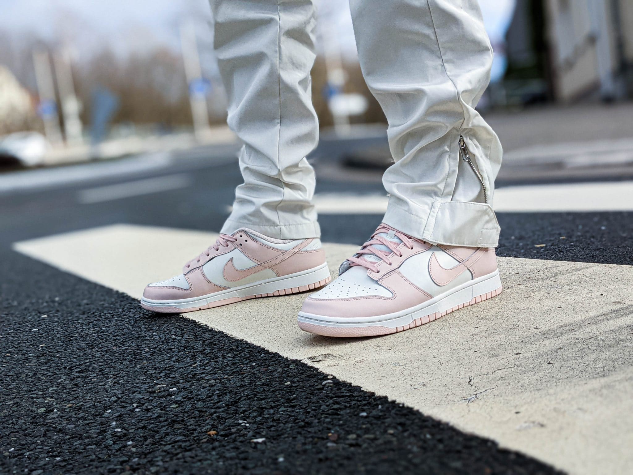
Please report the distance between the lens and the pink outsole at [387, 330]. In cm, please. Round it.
116 cm
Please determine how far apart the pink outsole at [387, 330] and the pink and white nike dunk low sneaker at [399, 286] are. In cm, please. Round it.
5 cm
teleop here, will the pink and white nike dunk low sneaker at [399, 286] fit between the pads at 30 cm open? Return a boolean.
true
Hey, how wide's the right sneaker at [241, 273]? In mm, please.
91 mm
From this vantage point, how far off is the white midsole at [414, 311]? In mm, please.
1168 mm
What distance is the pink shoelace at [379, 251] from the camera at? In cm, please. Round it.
119 cm
